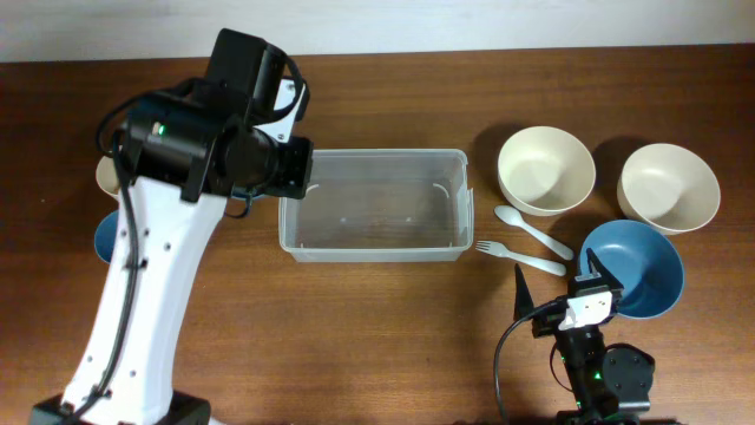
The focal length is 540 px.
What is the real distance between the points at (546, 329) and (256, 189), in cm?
42.6
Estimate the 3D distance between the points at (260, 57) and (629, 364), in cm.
50.8
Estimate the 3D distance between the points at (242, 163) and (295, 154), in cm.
14.1
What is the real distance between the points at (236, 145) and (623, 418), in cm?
55.3
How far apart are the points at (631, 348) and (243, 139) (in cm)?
48.5
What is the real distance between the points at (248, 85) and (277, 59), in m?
0.043
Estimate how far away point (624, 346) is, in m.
0.612
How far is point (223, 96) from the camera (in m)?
0.447
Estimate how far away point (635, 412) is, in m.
0.603
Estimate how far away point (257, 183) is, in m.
0.535
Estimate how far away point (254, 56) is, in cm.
44.8
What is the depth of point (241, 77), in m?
0.445
